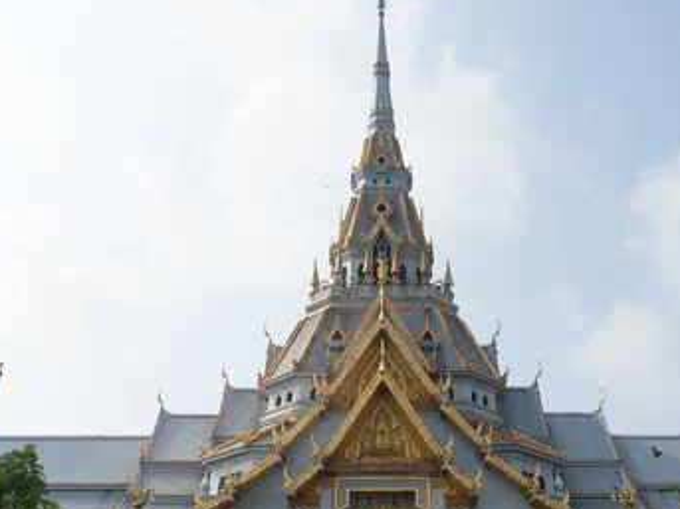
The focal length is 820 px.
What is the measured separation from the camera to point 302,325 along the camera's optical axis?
43.9m

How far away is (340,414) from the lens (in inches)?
1229

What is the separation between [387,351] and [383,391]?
2.59 m

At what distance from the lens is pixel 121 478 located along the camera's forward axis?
40775 millimetres

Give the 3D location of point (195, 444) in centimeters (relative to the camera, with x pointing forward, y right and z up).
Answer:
(4123, -718, -952)

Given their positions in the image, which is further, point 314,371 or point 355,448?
point 314,371

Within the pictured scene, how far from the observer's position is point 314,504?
29.1 meters

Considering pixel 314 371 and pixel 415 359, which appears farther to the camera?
pixel 314 371

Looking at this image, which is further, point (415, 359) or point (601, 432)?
point (601, 432)

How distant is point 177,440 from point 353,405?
48.7 feet

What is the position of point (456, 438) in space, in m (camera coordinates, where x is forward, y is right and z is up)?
(30.65, 4.41, -6.97)

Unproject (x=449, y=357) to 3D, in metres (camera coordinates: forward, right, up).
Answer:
(40.39, 5.40, -5.13)

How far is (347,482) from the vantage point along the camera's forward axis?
2871 centimetres

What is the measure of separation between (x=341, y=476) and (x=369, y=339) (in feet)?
18.2

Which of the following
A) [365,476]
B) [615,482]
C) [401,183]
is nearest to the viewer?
[365,476]

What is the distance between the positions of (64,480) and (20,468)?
1609cm

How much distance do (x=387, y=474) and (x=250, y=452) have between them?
9.31 m

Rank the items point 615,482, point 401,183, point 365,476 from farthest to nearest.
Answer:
point 401,183, point 615,482, point 365,476

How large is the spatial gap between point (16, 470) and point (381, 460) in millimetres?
11877

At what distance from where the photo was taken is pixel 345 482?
28.7 meters

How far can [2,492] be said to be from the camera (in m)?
25.5

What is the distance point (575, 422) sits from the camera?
42.6 meters

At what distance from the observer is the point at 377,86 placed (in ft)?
195
